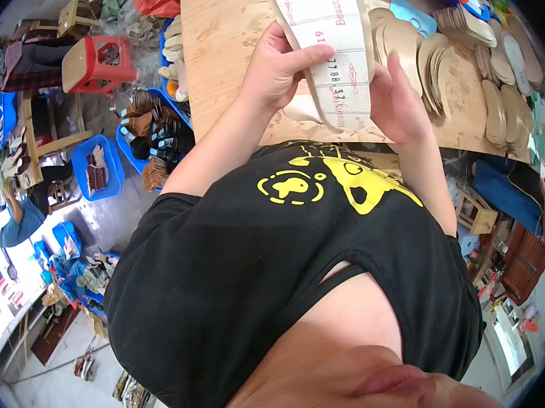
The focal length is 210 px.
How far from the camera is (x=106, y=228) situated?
1.89m

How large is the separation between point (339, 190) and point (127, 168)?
1869mm

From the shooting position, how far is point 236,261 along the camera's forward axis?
14.5 centimetres

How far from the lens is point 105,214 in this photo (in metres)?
1.78

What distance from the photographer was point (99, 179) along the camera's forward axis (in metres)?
1.42

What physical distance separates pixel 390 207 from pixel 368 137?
0.50m

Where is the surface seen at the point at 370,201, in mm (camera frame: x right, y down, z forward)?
(91, -3, 179)

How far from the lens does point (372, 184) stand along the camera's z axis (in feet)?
0.64

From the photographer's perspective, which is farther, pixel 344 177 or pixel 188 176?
pixel 188 176

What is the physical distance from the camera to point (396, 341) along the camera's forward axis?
0.411ft

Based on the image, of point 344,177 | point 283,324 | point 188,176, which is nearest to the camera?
point 283,324

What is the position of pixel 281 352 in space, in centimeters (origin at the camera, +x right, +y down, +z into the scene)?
(0.8, 10.7, 12.3)

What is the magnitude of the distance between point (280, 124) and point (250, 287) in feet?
1.74

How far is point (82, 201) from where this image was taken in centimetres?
171.7

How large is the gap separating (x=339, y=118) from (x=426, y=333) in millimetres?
253

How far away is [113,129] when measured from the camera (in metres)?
1.32

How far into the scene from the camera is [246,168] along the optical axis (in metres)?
0.22

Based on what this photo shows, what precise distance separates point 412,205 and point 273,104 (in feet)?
0.63

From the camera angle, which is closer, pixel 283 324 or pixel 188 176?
pixel 283 324

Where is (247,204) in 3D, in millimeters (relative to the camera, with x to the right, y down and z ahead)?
(-21, 1, 174)

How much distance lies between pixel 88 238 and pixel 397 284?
10.659 feet

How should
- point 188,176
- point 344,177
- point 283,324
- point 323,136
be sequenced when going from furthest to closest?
point 323,136 > point 188,176 > point 344,177 > point 283,324
